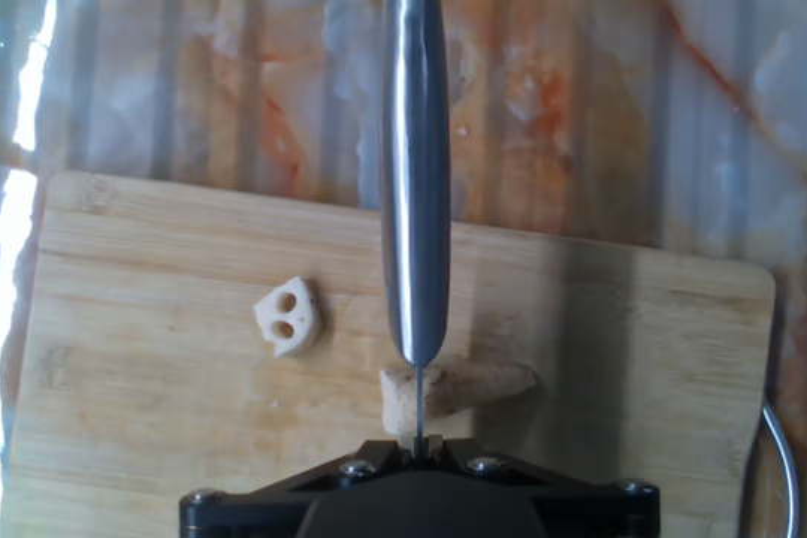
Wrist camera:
the root at (456,392) z-depth ... 0.30 metres
more remote of the board at (160,390) and the knife at (416,195) ... the board
the slice at (287,317) width, estimated ... 0.03 metres
true distance the board at (160,390) to the slice at (287,317) ... 0.07 metres
